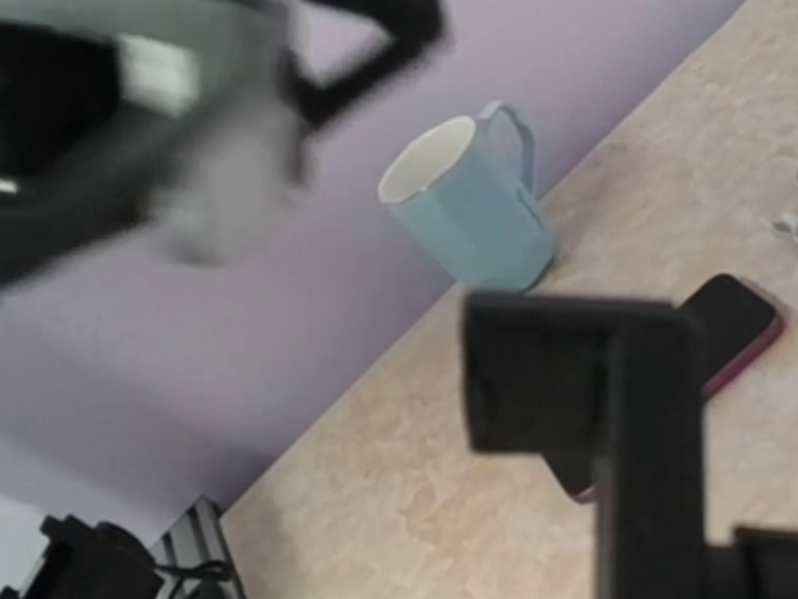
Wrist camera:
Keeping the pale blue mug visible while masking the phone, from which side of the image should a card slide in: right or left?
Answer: Right
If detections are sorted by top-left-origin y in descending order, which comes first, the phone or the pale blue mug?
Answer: The phone
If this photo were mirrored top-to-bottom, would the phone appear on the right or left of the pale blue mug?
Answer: Right
